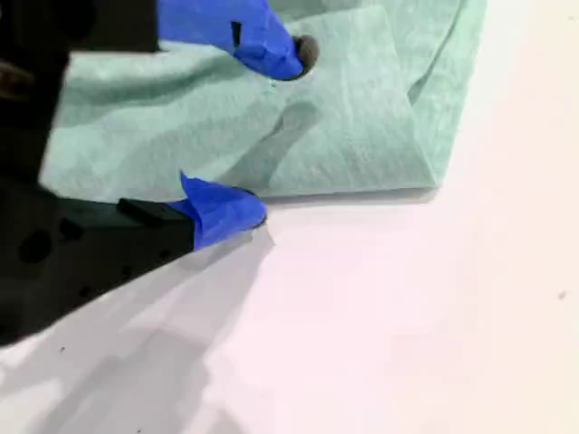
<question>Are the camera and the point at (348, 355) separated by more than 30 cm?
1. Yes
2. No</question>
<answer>2</answer>
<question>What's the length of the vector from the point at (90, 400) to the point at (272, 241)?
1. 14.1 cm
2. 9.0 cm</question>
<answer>2</answer>
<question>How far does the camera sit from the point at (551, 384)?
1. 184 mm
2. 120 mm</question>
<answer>2</answer>
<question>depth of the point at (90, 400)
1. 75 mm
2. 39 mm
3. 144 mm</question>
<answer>3</answer>
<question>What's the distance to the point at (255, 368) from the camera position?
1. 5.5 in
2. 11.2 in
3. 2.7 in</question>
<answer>1</answer>
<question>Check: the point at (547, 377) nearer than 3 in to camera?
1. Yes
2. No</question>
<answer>2</answer>
